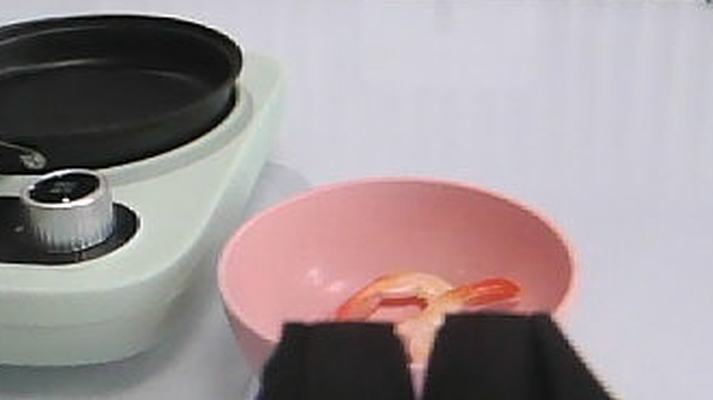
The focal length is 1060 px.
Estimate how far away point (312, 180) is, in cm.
58.7
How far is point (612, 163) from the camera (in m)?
0.608
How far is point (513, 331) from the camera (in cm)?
10.9
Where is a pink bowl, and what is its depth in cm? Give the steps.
Pixel: (325, 241)
Edge pixels: (222, 290), (555, 227)
Size in the image = √((555 − 222)² + (290 − 227)²) = 339 px
Real size ≈ 13.2 cm
Depth = focal length × real size / size in the image = 1060 × 13.2 / 339 = 41.3 cm
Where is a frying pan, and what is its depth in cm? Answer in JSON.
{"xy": [65, 89], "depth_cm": 55.7}
